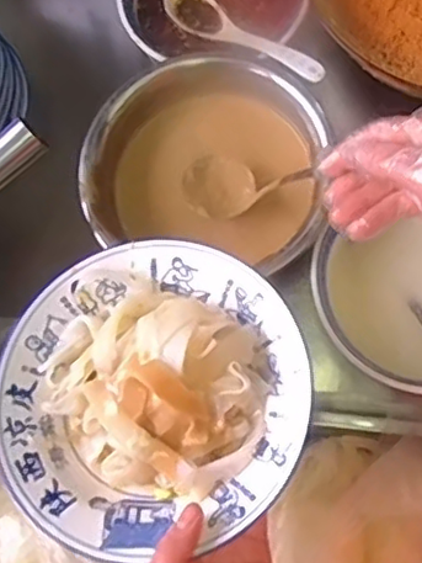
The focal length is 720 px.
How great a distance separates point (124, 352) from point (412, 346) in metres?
0.263

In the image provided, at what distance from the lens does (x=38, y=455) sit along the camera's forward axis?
0.479 meters

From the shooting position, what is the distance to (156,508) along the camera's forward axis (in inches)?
18.59

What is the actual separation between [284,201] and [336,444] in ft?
0.679

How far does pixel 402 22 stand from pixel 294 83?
0.121 metres

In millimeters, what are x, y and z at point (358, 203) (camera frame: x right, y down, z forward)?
(102, -54, 488)

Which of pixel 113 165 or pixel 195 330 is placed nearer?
pixel 195 330

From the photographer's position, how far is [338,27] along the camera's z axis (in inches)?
23.88

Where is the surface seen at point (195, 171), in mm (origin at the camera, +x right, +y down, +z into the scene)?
(-13, -94, 610)

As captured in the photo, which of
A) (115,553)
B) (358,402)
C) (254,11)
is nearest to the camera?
(115,553)

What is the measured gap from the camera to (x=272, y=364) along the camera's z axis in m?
0.487

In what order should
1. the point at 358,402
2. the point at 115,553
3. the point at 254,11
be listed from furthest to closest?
the point at 254,11, the point at 358,402, the point at 115,553

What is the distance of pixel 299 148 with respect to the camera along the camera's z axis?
0.629 meters

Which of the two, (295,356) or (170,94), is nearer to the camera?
(295,356)

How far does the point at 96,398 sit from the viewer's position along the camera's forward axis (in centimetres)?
47.4

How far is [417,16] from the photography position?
24.41 inches

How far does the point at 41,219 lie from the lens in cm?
84.4

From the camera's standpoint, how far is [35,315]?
1.638 feet

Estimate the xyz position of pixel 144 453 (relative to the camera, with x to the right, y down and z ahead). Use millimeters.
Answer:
(-40, 106, 468)

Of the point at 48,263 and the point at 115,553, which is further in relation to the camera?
the point at 48,263

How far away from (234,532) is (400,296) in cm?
26.0

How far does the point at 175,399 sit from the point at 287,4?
0.409 meters

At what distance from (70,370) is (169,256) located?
99 mm
